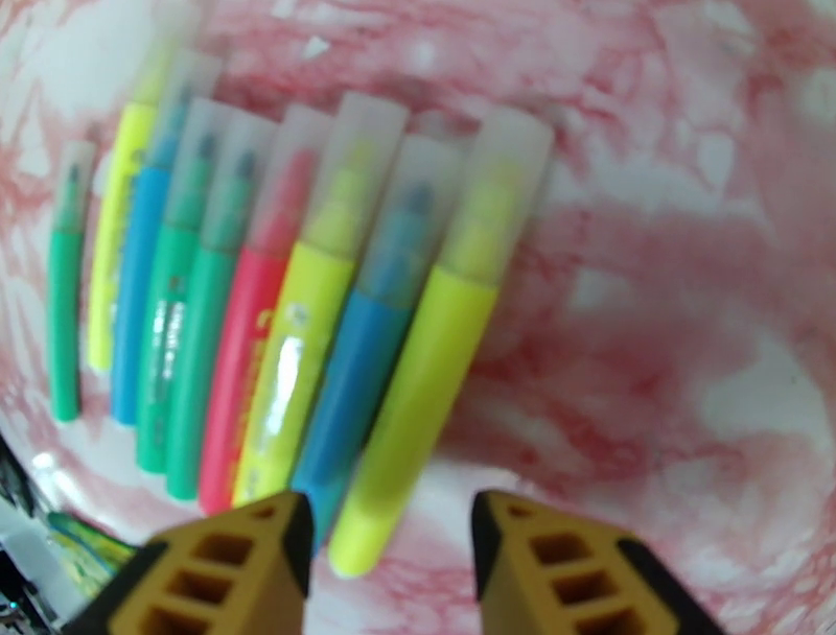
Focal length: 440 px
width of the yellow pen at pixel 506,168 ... 1.5 centimetres
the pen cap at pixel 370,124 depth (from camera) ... 9.0 centimetres
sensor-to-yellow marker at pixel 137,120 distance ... 10.7 centimetres
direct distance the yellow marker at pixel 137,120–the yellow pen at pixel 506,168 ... 10.8 centimetres
